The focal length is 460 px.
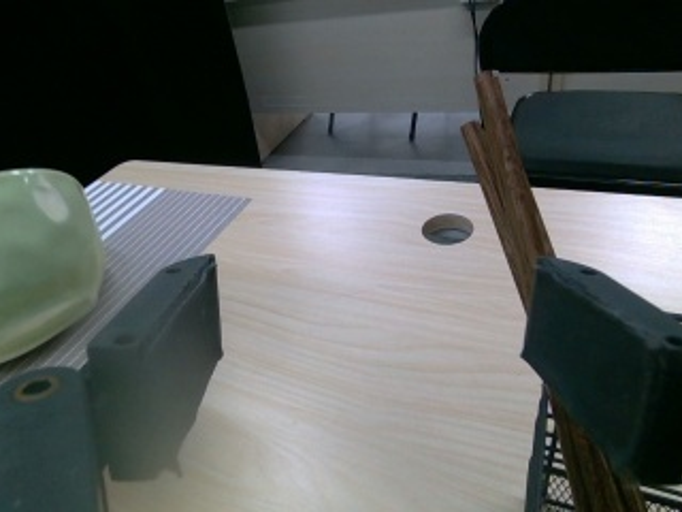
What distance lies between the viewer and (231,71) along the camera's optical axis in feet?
4.76

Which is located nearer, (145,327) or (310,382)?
(145,327)

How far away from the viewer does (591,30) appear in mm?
744

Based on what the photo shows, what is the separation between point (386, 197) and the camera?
1.696 feet

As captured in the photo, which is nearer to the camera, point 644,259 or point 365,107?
point 644,259

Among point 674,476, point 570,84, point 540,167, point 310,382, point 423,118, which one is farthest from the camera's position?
point 423,118

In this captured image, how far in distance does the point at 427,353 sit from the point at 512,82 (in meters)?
1.34

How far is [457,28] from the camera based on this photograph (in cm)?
141.3

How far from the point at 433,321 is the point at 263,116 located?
1.88 metres

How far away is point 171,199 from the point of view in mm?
608

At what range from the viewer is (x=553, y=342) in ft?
0.29

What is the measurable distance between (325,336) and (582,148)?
794 mm

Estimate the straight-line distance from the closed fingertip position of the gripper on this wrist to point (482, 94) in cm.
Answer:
9.1

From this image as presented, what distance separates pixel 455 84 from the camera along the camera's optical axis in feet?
5.02

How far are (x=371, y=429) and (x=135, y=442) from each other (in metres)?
0.26

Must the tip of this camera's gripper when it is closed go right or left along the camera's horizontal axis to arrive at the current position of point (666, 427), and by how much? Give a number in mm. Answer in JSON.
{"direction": "right", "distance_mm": 40}

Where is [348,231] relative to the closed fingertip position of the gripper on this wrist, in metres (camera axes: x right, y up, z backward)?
(0.001, 0.032, -0.369)

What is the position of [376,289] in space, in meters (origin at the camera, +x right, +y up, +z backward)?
(0.031, -0.029, -0.410)

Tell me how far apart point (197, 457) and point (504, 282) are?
0.892 ft

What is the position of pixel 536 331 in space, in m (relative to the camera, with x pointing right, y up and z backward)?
(0.039, -0.015, -0.092)

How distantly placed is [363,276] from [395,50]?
1.33m

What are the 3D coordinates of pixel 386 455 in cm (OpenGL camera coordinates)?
(2.9, -12.6, -29.4)

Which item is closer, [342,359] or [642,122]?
[342,359]

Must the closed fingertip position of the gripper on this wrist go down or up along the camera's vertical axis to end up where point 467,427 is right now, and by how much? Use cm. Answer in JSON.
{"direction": "down", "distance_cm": 10.4}

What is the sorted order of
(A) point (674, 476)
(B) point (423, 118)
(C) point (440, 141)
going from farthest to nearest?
(B) point (423, 118)
(C) point (440, 141)
(A) point (674, 476)

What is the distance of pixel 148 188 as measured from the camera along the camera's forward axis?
0.65m

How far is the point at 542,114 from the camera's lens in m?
1.06
